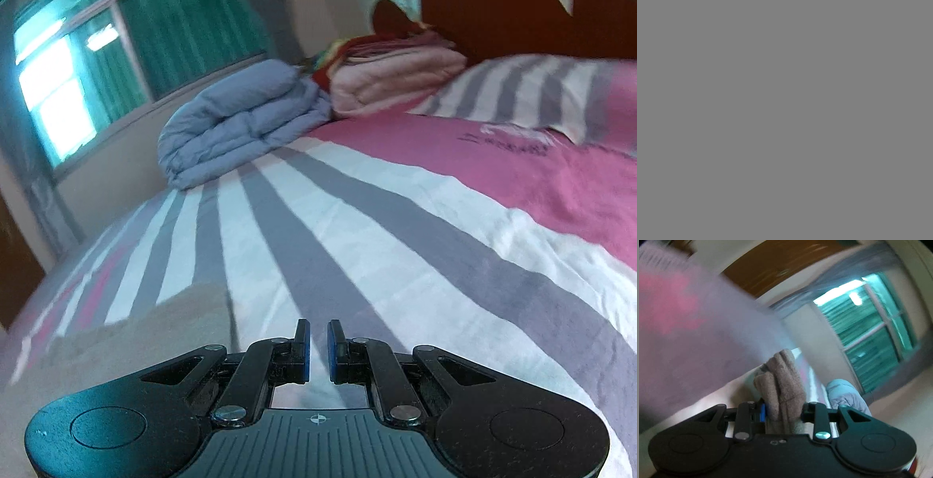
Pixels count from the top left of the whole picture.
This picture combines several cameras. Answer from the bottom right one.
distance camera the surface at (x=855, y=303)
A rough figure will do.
Approximately 1.6 metres.
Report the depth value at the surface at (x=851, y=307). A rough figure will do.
About 1.6 metres from the camera.
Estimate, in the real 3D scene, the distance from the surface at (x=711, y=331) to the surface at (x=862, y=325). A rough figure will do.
Estimated: 1.9 metres.
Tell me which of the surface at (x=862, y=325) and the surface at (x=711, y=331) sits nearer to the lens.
Should be the surface at (x=711, y=331).
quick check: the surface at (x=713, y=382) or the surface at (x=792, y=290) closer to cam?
the surface at (x=713, y=382)
